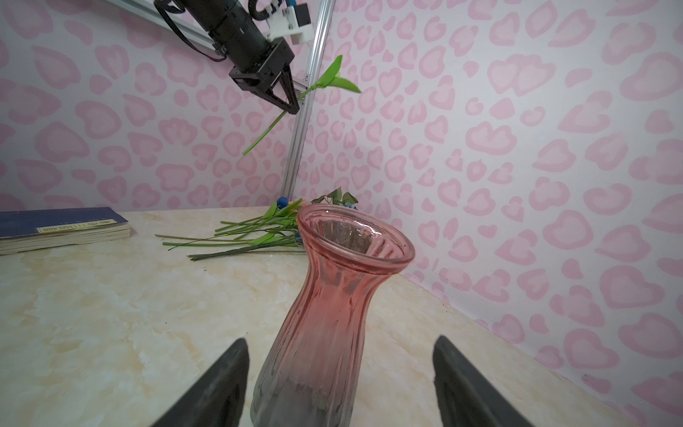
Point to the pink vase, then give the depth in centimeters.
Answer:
(333,295), 18.0 centimeters

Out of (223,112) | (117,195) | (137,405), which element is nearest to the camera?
(137,405)

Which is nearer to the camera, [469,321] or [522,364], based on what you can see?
[522,364]

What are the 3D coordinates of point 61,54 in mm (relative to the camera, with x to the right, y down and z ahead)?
(-523, -283, 449)

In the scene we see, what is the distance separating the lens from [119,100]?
1.731 ft

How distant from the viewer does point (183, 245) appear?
479 millimetres

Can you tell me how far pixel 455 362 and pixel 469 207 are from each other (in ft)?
1.86

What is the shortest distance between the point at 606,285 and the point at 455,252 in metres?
0.26

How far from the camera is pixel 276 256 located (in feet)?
1.79

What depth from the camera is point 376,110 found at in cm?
71.3

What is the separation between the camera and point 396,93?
673 millimetres

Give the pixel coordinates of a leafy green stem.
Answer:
[266,132]

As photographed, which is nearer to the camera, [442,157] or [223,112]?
[442,157]

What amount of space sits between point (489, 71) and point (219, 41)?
21.81 inches

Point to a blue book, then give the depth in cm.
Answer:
[62, 227], 39.6 cm

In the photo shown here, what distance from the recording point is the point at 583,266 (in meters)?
0.46

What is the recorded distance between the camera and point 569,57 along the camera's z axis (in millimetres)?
461

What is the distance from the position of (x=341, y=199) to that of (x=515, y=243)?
40.9cm

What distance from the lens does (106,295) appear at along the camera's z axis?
329 millimetres

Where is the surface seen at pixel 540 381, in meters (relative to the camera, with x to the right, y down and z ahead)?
(0.358, 0.278, 0.424)
